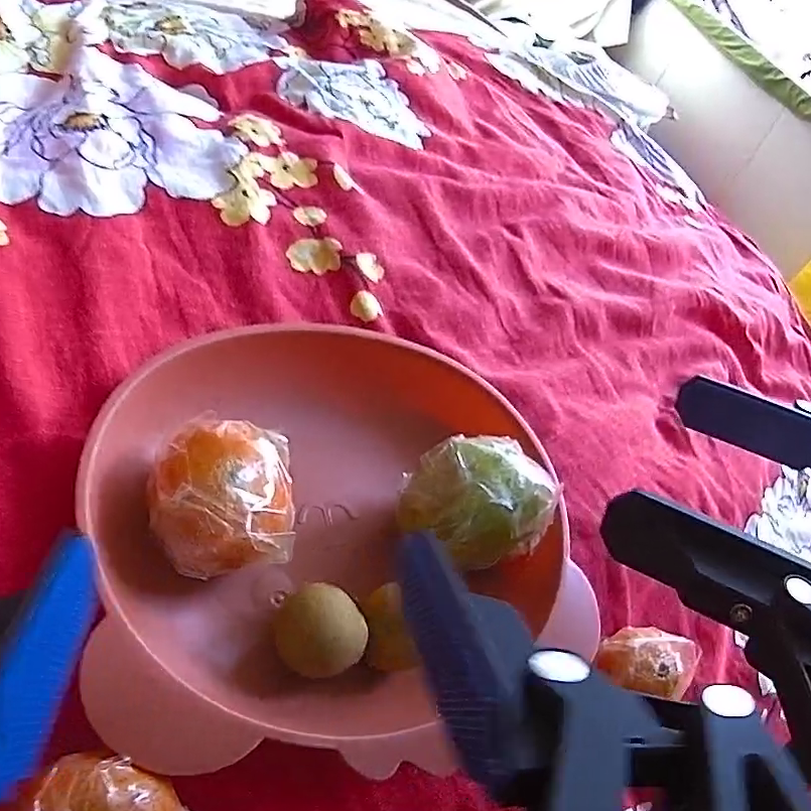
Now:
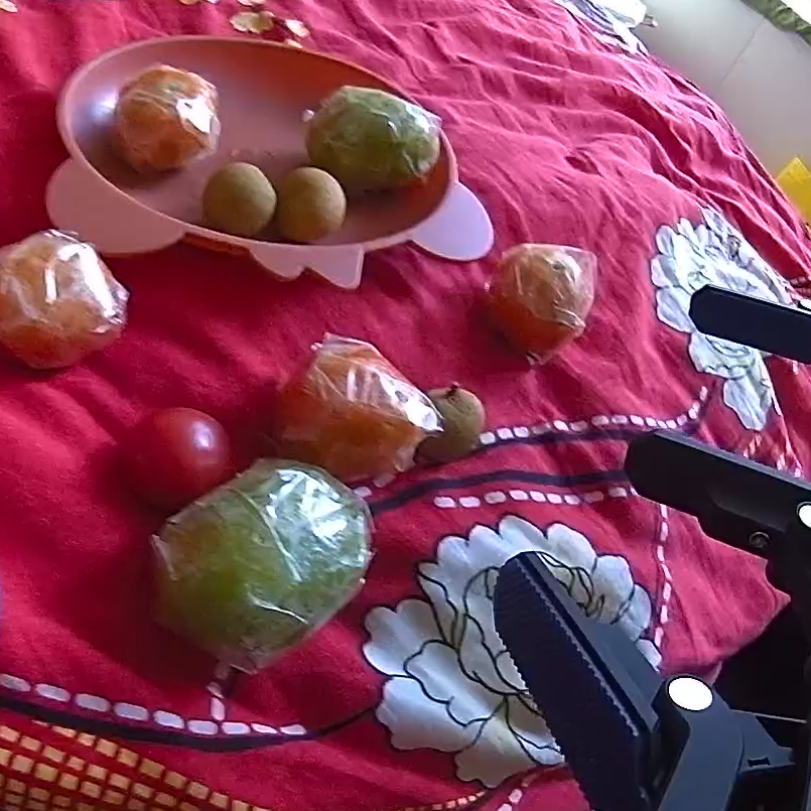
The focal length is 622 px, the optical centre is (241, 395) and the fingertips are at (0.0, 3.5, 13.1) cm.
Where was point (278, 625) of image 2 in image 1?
out of view
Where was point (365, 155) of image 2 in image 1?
[476, 553]
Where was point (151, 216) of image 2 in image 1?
[220, 716]
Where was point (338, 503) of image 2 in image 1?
out of view
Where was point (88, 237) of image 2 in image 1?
[145, 761]
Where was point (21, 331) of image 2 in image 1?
out of view
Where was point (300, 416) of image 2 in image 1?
out of view
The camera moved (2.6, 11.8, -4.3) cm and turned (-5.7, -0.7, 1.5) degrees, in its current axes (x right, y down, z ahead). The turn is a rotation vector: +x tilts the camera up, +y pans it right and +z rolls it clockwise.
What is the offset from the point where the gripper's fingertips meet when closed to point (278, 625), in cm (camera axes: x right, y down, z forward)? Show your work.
Match in image 1: out of view, so can't triangulate
Estimated depth ~ 12.9 cm
Right of the camera ~ 0.8 cm
Down from the camera ~ 5.0 cm
Offset = (right, down, depth) - fingertips = (0.8, 5.0, 12.9) - (0.0, 3.5, 13.1) = (0.8, 1.5, -0.2) cm
Would the fingertips close on that exact spot? maybe
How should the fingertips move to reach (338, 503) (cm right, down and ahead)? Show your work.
Match in image 1: out of view, so can't triangulate
Estimated depth ~ 14.7 cm
Right of the camera = (x - centre x) * depth / focal length = (338 - 241) * 14.7 / 622 = 2.3 cm
Down from the camera = (y - centre y) * depth / focal length = (503 - 395) * 14.7 / 622 = 2.6 cm
Offset = (right, down, depth) - fingertips = (2.3, 2.6, 14.7) - (0.0, 3.5, 13.1) = (2.3, -0.9, 1.6) cm
Would the fingertips close on that exact spot? no
